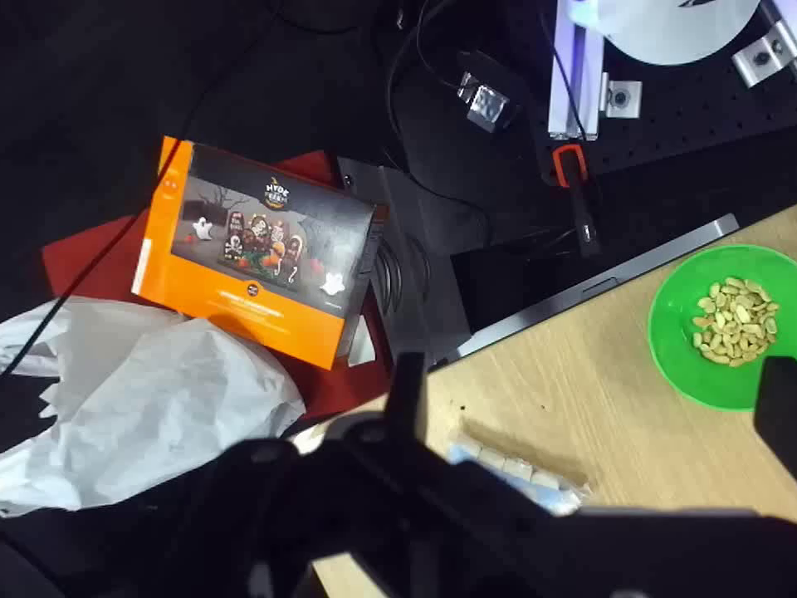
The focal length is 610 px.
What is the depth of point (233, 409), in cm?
83.1
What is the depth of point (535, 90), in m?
0.598
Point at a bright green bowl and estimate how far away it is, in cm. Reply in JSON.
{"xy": [717, 384], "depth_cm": 60.8}
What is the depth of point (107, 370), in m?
0.802
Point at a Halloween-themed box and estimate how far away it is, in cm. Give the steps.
Pixel: (260, 237)
Edge pixels: (148, 214), (364, 291)
Apparent size = √((364 − 148)² + (291 − 214)²) = 229 px
Real size ≈ 35.3 cm
Depth = focal length × real size / apparent size = 610 × 35.3 / 229 = 94.0 cm
